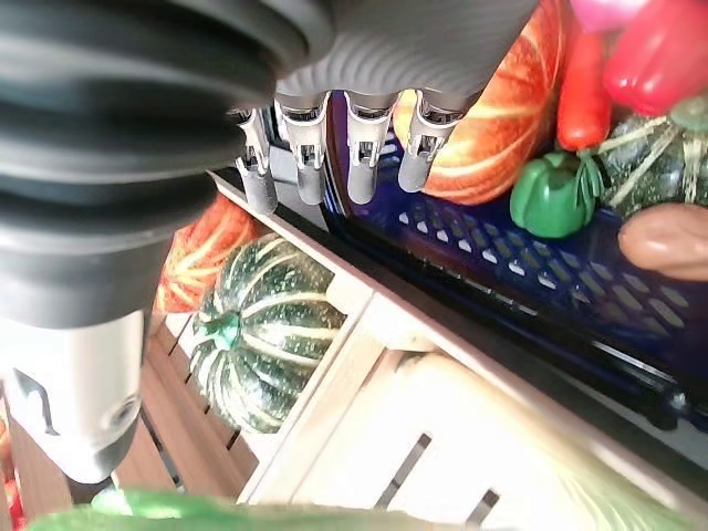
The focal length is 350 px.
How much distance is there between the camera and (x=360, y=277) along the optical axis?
0.308 meters

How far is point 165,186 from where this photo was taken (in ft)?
0.173

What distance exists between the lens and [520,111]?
0.322 metres

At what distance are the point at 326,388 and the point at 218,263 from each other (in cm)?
24.6

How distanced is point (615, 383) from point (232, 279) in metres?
0.368

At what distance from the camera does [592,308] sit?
0.310 meters

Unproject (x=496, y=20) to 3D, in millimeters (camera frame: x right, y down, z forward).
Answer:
(32, -52, 71)

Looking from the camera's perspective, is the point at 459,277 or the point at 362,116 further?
the point at 459,277

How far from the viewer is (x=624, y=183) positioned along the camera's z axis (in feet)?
1.155

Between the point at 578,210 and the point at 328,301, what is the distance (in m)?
0.269

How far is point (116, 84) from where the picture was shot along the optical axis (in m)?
0.040

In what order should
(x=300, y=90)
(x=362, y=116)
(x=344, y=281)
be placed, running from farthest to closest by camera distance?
(x=344, y=281) → (x=362, y=116) → (x=300, y=90)

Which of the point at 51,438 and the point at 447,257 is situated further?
the point at 447,257

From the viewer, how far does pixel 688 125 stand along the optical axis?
11.98 inches

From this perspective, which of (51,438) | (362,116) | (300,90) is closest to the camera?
(51,438)

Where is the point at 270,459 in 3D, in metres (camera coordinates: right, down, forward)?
(-0.055, 0.151, 0.301)

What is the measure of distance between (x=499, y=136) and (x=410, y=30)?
1.023 ft

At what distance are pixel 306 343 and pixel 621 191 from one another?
0.347 meters

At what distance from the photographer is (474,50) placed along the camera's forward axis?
7.9cm

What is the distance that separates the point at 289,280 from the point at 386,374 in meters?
0.138

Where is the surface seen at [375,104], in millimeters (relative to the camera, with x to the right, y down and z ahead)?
(14, -64, 129)

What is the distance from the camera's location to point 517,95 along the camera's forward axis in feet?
1.039
